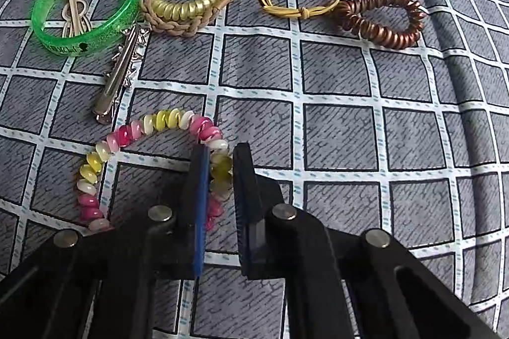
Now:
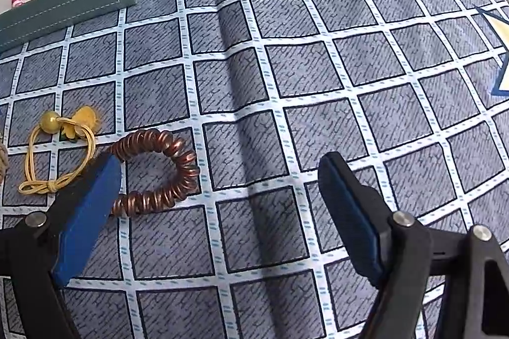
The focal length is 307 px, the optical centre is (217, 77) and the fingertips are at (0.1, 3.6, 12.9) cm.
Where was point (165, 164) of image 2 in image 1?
[395, 20]
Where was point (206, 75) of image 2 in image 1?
out of view
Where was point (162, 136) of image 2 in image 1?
out of view
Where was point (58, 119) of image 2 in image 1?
out of view
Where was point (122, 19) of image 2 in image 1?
out of view
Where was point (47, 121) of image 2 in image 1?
out of view
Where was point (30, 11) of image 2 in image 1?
out of view
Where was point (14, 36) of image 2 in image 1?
out of view
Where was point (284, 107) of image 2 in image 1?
[456, 15]
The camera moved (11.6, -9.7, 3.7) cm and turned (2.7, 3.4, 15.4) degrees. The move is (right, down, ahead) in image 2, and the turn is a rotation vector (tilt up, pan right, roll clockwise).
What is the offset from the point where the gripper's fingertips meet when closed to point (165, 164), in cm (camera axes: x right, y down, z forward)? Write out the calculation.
In image 1: (395, 20)
Lens distortion: too large to triangulate
Estimated depth: about 14.5 cm
Right of the camera: about -2.6 cm
Down from the camera: about 4.3 cm
From the fingertips = (right, down, depth) - fingertips = (-2.6, 4.3, 14.5) - (0.1, 3.6, 12.9) = (-2.7, 0.7, 1.6) cm
Between the fingers? maybe
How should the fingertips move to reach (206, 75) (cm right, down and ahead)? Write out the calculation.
In image 1: out of view, so can't triangulate
Estimated depth: about 17.0 cm
Right of the camera = (x - centre x) * depth / focal length = (206 - 217) * 17.0 / 307 = -0.6 cm
Down from the camera = (y - centre y) * depth / focal length = (75 - 77) * 17.0 / 307 = -0.1 cm
From the fingertips = (right, down, depth) - fingertips = (-0.6, -0.1, 17.0) - (0.1, 3.6, 12.9) = (-0.7, -3.7, 4.1) cm
Between the fingers? no
